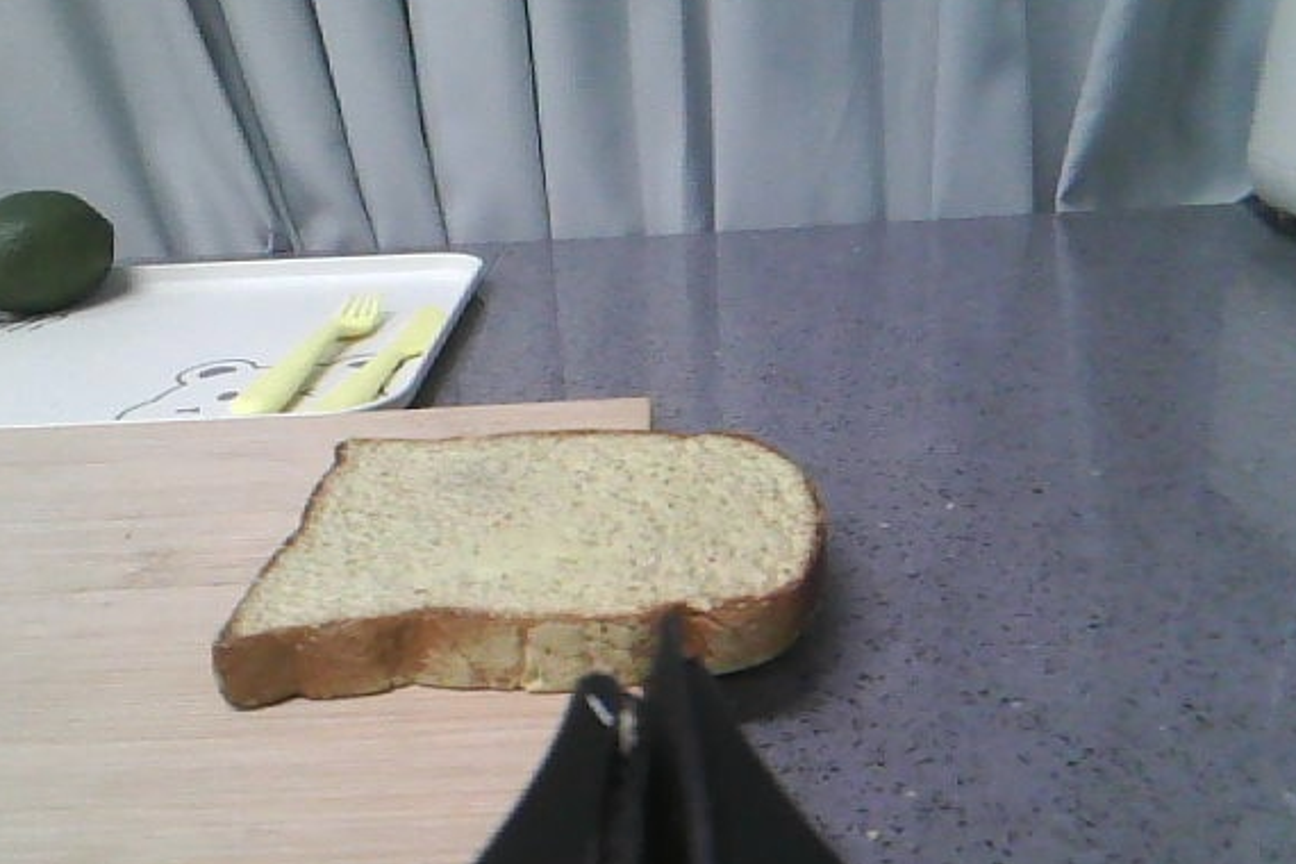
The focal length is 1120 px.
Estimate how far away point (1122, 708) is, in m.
0.264
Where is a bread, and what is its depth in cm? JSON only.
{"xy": [512, 560], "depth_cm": 27.6}
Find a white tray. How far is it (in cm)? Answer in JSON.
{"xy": [173, 337], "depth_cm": 58.6}
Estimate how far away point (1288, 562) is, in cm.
32.0
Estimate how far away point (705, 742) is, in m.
0.095
